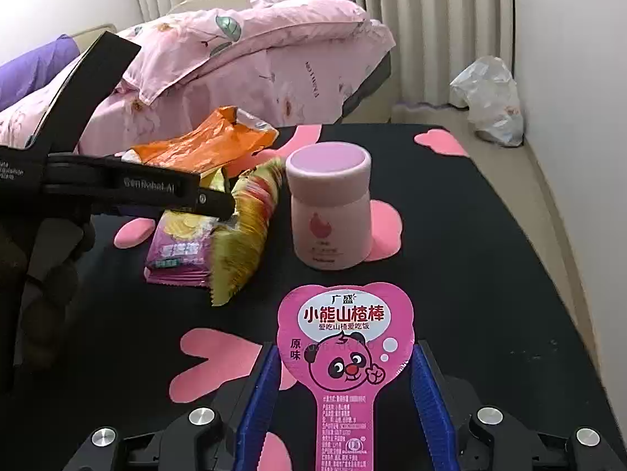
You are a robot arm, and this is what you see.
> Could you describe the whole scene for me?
A robot gripper with blue-lined fingers is in the foreground, near a pink package with a cartoon panda on it. Behind that, a pink lidded container and some colorful snack packets sit on a dark tabletop, with another black gripper reaching in from the left. Pink floral bedding, pale curtains and a white plastic bag are in the background.
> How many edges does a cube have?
A cube has twelve edges.
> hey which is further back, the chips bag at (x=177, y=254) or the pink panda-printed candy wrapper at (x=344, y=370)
the chips bag
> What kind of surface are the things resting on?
They rest on a black surface decorated with pink shapes.
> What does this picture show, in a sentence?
It shows robot grippers over a dark tabletop with snack packages and a pink container, in a room with pink bedding.
